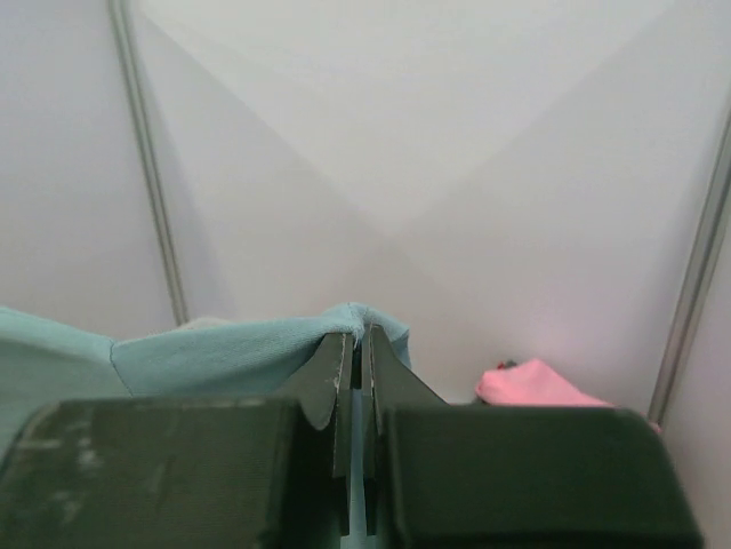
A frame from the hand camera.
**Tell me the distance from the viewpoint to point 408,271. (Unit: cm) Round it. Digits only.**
98

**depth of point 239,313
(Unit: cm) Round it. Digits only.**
122

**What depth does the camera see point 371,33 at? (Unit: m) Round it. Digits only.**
0.82

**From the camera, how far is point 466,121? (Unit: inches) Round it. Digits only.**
32

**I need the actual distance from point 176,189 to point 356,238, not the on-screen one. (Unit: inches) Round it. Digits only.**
20

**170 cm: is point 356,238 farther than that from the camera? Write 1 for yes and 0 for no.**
0

